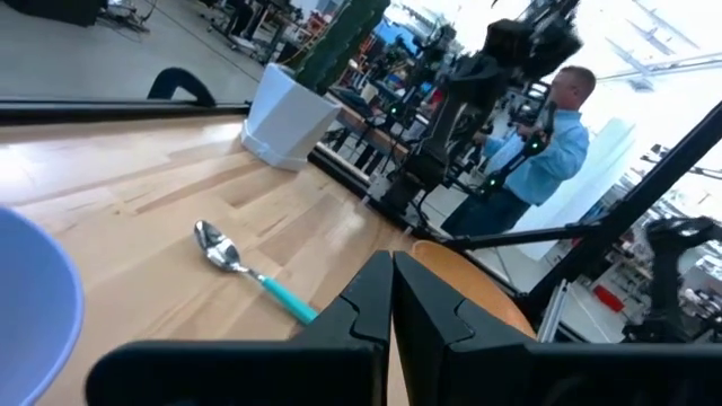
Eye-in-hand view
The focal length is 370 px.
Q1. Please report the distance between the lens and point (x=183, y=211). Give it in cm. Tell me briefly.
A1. Point (x=183, y=211) sits 38.9 cm from the camera.

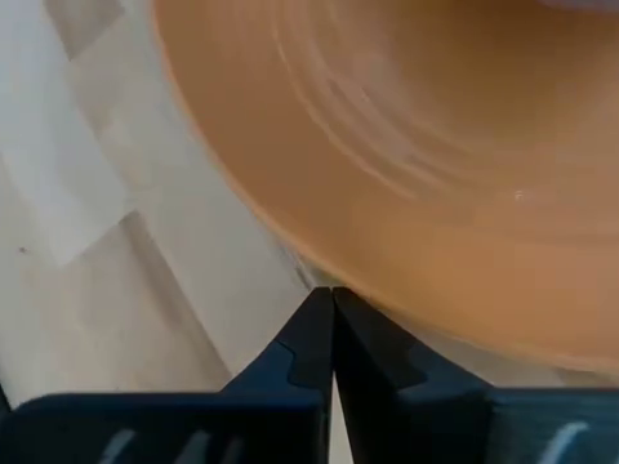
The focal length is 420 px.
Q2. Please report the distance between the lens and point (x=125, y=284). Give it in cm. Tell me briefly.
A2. Point (x=125, y=284) sits 15.7 cm from the camera.

